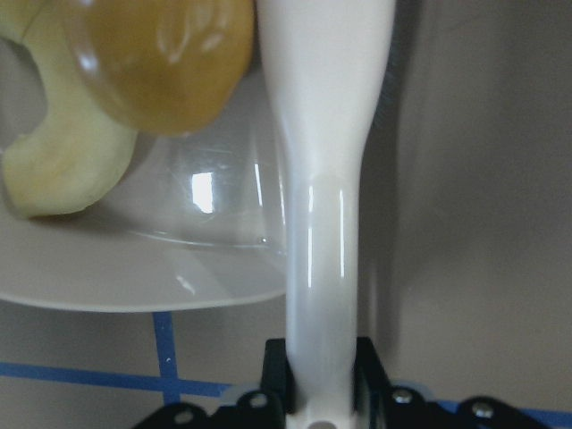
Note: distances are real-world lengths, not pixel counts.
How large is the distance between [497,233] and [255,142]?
0.357 ft

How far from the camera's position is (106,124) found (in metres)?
0.147

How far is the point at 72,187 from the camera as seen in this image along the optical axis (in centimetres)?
16.4

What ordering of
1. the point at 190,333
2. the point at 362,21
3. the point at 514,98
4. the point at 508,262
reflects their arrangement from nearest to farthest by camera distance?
the point at 362,21
the point at 514,98
the point at 508,262
the point at 190,333

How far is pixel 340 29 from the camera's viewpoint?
10.9 centimetres

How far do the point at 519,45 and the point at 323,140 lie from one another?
0.092 meters

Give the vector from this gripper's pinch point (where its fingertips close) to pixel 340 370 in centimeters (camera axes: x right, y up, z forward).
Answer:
(0.4, 1.1, -3.5)

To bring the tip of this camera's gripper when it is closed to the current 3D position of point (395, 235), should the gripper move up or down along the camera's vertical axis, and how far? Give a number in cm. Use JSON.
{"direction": "up", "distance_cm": 4.9}

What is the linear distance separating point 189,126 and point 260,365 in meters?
0.137

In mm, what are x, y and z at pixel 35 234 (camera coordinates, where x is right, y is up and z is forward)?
(-109, -8, 179)

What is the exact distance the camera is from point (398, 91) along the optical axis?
0.527ft

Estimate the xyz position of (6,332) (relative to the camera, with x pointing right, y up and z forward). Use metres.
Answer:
(-0.155, -0.064, 0.229)

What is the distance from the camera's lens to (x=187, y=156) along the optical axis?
16.8 cm

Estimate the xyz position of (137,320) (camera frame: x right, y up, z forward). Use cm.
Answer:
(-7.8, -5.4, 21.5)

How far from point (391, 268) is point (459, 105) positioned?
7.5 cm

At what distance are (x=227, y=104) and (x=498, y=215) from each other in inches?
4.72

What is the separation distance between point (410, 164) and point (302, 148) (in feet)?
0.233

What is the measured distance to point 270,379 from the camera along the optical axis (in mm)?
128

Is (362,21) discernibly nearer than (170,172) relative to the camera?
Yes

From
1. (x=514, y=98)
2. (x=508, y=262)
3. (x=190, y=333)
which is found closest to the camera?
(x=514, y=98)

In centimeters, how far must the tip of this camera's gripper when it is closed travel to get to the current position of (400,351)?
6.0

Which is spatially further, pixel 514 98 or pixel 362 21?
pixel 514 98

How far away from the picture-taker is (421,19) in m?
0.151

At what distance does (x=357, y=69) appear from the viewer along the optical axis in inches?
4.40

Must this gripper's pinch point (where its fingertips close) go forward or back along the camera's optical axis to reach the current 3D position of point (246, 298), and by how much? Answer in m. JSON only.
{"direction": "forward", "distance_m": 0.032}

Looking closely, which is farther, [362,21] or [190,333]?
[190,333]

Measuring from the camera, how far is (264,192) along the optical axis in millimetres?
170
